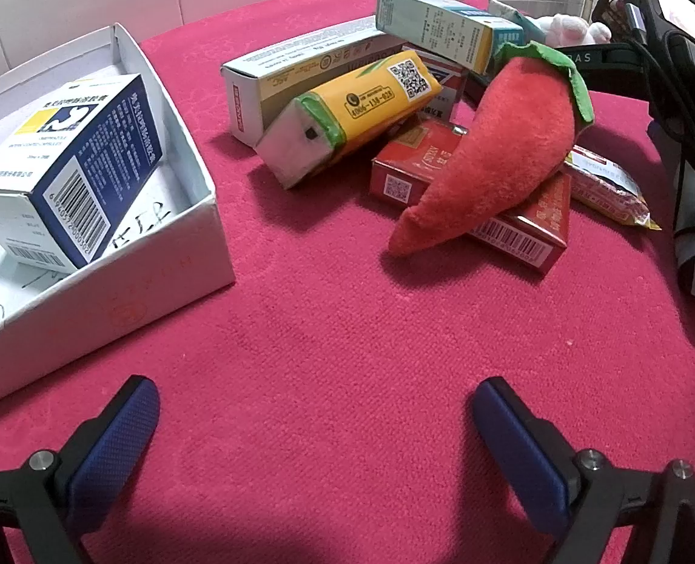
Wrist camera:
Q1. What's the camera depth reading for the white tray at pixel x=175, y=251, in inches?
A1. 4.0

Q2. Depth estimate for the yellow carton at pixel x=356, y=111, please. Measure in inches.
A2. 4.9

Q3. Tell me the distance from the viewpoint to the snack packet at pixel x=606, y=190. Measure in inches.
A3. 6.1

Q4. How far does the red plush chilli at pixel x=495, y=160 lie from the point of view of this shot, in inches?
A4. 4.4

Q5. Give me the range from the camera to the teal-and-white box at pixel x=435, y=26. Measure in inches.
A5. 5.6

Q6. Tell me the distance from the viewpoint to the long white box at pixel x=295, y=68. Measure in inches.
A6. 6.1

